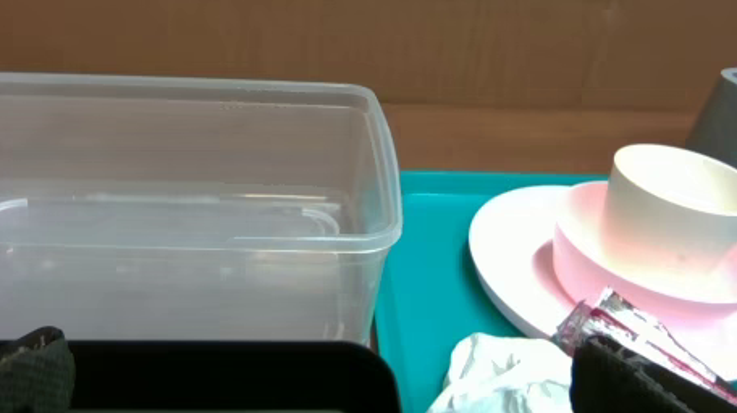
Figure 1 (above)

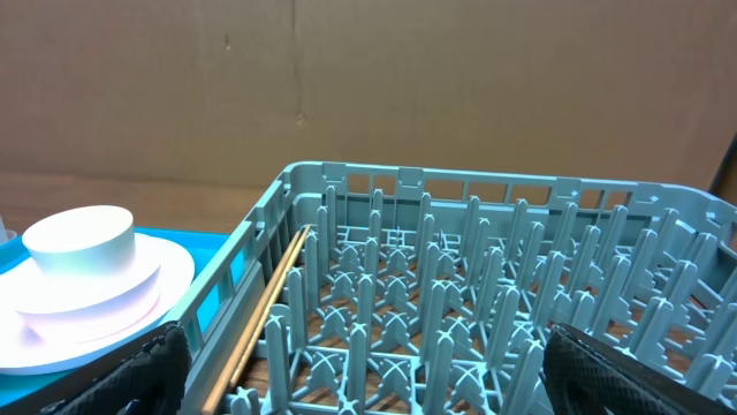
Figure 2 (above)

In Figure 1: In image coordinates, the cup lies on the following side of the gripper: right.
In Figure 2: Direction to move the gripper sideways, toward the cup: left.
